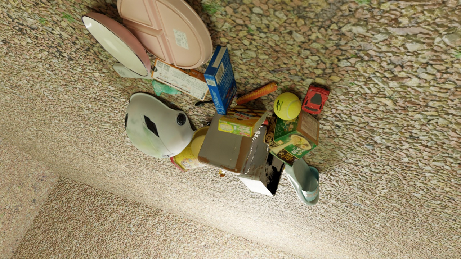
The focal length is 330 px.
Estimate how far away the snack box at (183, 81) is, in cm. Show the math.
Opposite edges: (154, 65), (208, 89)
Actual size ≈ 15.5 cm
Size in the image = √((208 − 154)² + (89 − 65)²) = 59 px
Depth = focal length × actual size ÷ size in the image = 330 × 15.5 ÷ 59 = 86.7 cm
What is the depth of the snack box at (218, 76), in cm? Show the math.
Opposite edges: (214, 51), (228, 108)
Actual size ≈ 13.9 cm
Size in the image = √((228 − 214)² + (108 − 51)²) = 59 px
Depth = focal length × actual size ÷ size in the image = 330 × 13.9 ÷ 59 = 77.7 cm
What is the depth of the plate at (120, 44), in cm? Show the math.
Opposite edges: (83, 14), (149, 74)
Actual size ≈ 21.2 cm
Size in the image = √((149 − 83)² + (74 − 14)²) = 89 px
Depth = focal length × actual size ÷ size in the image = 330 × 21.2 ÷ 89 = 78.6 cm
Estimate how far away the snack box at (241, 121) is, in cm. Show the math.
Opposite edges: (219, 118), (259, 127)
Actual size ≈ 10.6 cm
Size in the image = √((259 − 219)² + (127 − 118)²) = 41 px
Depth = focal length × actual size ÷ size in the image = 330 × 10.6 ÷ 41 = 85.3 cm
